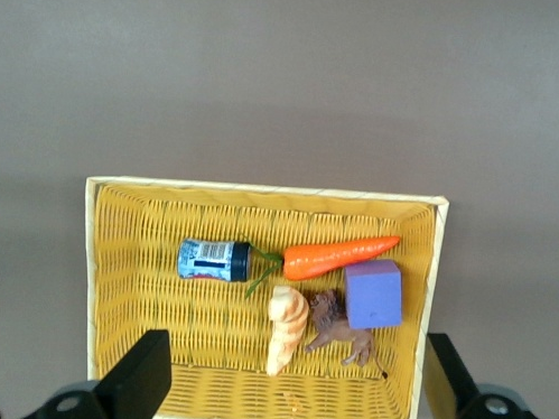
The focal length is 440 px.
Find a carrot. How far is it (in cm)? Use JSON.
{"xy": [334, 257], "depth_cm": 51.0}
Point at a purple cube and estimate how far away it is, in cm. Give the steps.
Pixel: (373, 296)
Opposite edges: (372, 260), (375, 328)
Size in the image = √((375 − 372)² + (328 − 260)²) = 68 px
Physical size ≈ 7.7 cm
Distance from the camera = focal length × physical size ÷ size in the image = 440 × 7.7 ÷ 68 = 49.8 cm
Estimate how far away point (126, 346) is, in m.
0.539
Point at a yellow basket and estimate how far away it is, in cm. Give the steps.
Pixel: (96, 284)
Opposite edges: (89, 298), (426, 319)
Size in the image = √((426 − 89)² + (319 − 298)²) = 338 px
Physical size ≈ 38.0 cm
Distance from the camera = focal length × physical size ÷ size in the image = 440 × 38.0 ÷ 338 = 49.5 cm
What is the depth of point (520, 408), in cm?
10.5
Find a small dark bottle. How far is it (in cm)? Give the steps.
Pixel: (214, 260)
Opposite edges: (178, 257), (249, 263)
Size in the image = √((249 − 178)² + (263 − 257)²) = 71 px
Physical size ≈ 7.9 cm
Distance from the camera = focal length × physical size ÷ size in the image = 440 × 7.9 ÷ 71 = 49.0 cm
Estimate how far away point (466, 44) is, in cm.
50.3
